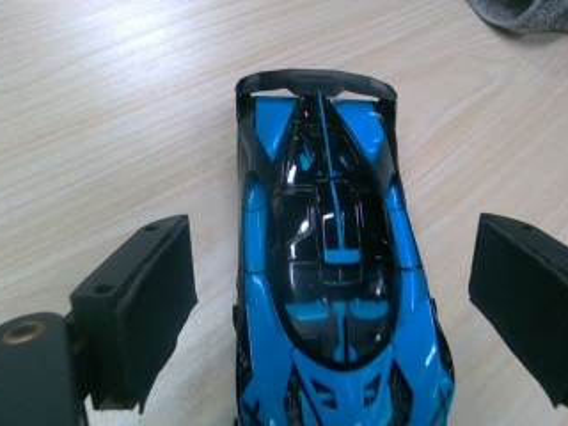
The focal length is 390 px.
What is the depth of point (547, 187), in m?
0.195
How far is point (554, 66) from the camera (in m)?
0.251
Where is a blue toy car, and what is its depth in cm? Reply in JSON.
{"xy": [345, 359], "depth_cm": 11.5}
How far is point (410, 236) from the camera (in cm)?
14.0
